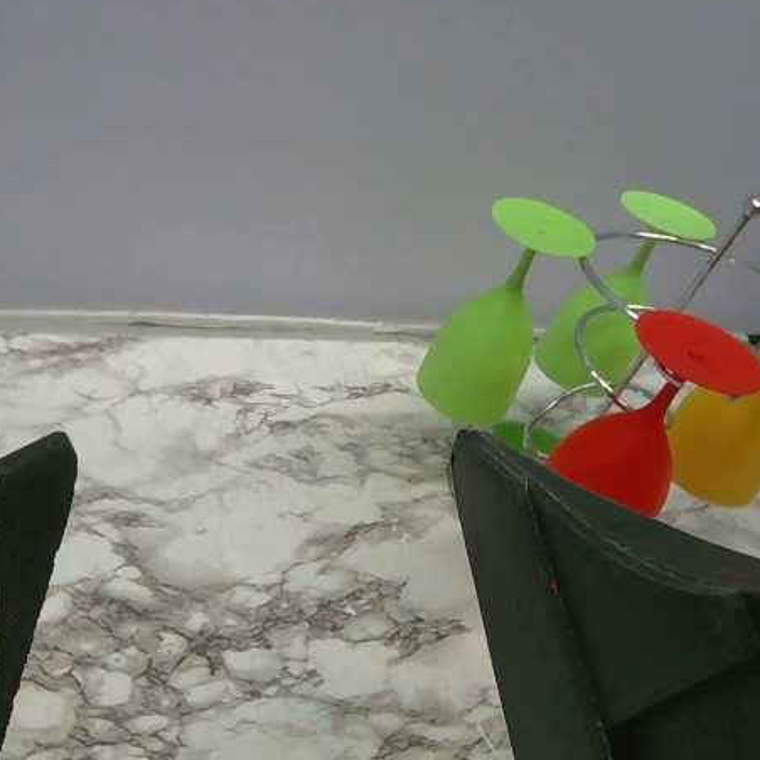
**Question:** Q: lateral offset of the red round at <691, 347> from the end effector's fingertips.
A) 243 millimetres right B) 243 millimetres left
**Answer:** A

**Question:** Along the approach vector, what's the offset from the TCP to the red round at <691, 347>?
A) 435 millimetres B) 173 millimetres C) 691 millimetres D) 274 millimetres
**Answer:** B

